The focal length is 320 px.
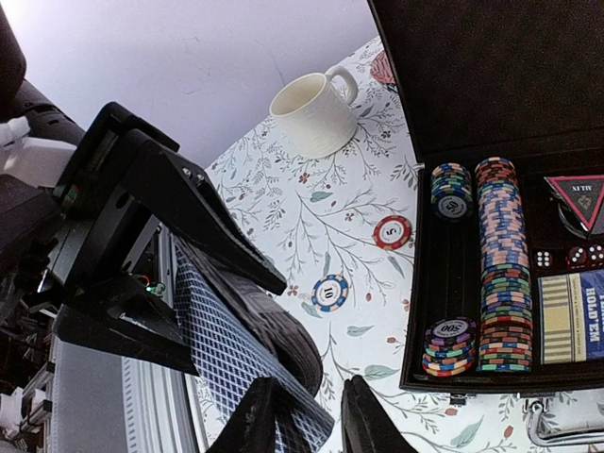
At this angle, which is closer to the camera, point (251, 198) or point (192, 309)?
point (192, 309)

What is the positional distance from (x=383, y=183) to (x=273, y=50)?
1.344ft

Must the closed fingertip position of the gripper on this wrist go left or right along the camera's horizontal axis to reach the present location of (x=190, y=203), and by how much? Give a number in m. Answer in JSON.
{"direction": "left", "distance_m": 0.042}

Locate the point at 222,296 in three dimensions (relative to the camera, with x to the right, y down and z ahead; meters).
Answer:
(-0.028, 0.025, 0.107)

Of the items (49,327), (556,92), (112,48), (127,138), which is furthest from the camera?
(49,327)

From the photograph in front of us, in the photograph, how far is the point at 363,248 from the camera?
0.328 m

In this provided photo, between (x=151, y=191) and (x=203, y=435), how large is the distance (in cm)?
32.6

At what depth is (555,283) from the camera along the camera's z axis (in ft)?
0.603

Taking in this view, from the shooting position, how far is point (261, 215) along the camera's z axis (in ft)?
1.470

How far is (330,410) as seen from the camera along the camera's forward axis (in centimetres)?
25.3

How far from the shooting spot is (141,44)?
0.489 meters

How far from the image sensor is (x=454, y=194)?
257mm

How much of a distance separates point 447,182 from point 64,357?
2.870 ft

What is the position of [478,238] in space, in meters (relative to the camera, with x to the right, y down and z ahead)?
(0.154, 0.012, 0.255)

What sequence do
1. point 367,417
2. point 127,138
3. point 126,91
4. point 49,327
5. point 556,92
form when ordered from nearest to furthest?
point 367,417 → point 127,138 → point 556,92 → point 126,91 → point 49,327

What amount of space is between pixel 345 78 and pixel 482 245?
319 mm

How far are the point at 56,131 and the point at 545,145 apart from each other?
35.1 centimetres

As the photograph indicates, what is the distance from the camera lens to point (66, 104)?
1.626 feet

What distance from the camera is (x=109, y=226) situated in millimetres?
115

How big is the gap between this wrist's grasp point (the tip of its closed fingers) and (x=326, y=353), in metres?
0.208

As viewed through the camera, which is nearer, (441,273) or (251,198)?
(441,273)

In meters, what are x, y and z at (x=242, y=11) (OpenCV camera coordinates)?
(-0.118, -0.406, 0.516)

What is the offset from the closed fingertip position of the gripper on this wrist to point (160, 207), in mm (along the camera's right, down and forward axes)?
(-53, -59, 15)

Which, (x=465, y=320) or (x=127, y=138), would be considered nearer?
(x=127, y=138)

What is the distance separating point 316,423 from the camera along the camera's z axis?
0.266 feet

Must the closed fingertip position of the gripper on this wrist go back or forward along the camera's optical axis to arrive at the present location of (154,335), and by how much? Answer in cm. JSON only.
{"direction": "forward", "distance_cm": 3.2}

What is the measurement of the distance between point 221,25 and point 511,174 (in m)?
0.555
